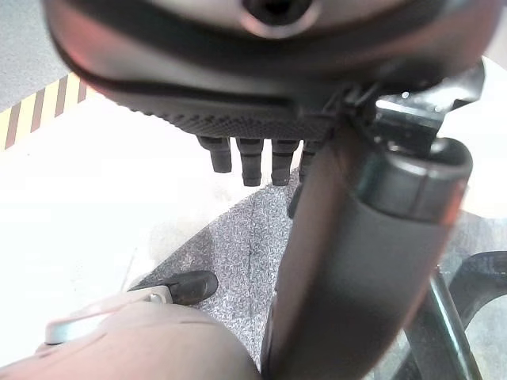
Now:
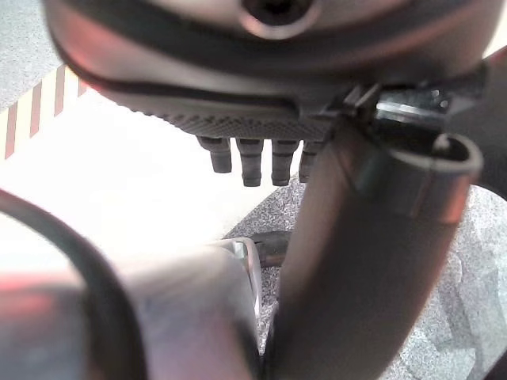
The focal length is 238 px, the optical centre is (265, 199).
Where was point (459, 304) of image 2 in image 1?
hidden
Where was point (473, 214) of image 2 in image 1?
hidden
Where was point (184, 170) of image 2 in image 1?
[108, 217]
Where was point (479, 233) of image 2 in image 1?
hidden
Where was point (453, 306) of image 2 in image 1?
hidden
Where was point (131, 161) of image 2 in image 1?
[54, 209]
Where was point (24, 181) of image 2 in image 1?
out of view
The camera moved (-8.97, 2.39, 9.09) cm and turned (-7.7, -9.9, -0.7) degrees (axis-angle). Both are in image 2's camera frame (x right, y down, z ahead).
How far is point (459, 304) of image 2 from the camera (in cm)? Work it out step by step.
Same point in image 1: hidden, so can't triangulate
Depth ≈ 54.0 cm
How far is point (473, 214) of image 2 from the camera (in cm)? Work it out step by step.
Same point in image 1: hidden, so can't triangulate
Depth ≈ 56.0 cm
